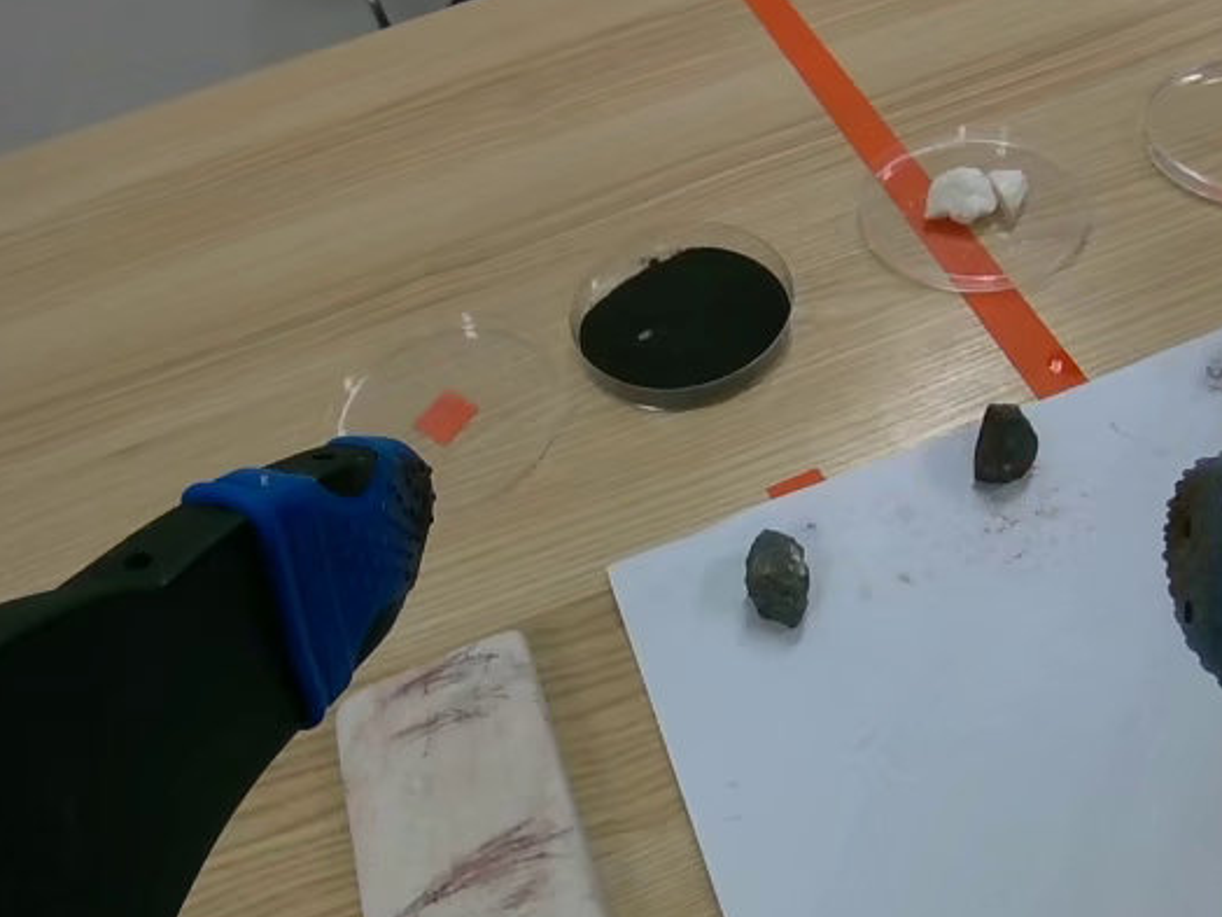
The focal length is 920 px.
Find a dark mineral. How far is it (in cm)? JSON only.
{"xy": [775, 558], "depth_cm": 28.1}
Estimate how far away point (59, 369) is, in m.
0.40
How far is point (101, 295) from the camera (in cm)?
42.4
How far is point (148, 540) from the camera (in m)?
0.08
